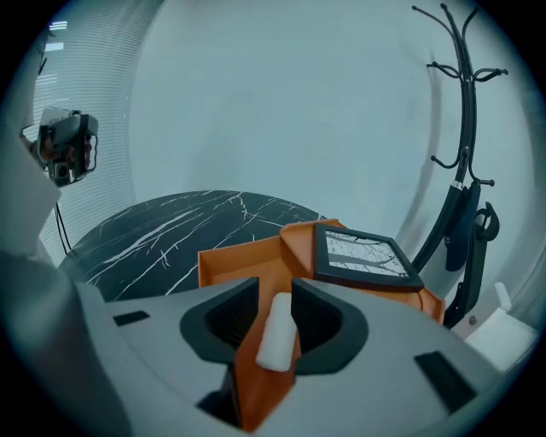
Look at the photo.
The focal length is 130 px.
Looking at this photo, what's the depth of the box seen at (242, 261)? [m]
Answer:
0.196 m
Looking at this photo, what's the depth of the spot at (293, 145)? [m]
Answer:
0.492 m
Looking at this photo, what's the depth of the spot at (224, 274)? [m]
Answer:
0.191 m
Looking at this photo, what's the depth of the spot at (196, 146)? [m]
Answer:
0.649 m
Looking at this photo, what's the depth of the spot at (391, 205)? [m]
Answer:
0.434 m
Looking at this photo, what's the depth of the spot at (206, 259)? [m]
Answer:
0.170 m
